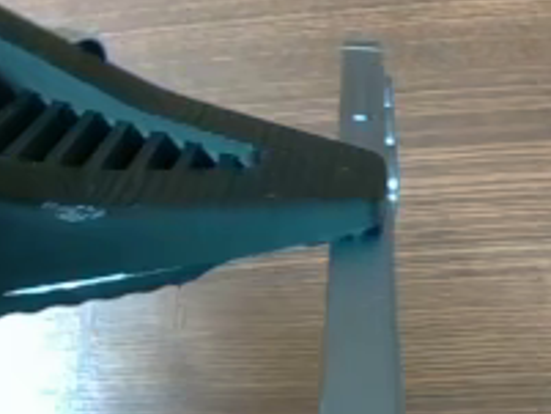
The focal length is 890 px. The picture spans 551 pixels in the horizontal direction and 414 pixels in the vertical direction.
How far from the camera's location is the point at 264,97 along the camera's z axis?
369 millimetres

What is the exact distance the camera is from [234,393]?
0.329 m

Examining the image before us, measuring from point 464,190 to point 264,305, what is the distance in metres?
0.088

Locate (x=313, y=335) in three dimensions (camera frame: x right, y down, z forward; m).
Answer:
(0.015, 0.048, 0.329)

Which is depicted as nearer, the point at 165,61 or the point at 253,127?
the point at 253,127

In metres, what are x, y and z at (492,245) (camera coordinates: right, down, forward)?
(0.082, 0.014, 0.328)

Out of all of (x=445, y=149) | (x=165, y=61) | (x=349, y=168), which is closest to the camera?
(x=349, y=168)

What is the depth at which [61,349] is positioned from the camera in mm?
348

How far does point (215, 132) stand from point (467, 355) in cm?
22.3

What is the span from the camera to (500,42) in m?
0.357

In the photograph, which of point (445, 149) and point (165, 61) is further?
point (165, 61)

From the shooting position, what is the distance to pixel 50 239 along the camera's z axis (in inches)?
3.80

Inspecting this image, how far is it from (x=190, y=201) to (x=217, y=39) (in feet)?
0.953

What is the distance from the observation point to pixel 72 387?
34.2 centimetres

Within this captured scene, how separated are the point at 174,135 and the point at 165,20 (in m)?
0.285

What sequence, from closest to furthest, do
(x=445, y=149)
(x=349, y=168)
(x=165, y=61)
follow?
(x=349, y=168) → (x=445, y=149) → (x=165, y=61)

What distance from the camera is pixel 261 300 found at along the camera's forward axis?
1.111 ft

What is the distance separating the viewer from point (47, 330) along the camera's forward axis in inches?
13.86

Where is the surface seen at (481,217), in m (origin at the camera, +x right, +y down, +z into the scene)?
(0.079, 0.004, 0.333)

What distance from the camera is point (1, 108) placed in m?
0.127

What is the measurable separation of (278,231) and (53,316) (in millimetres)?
266
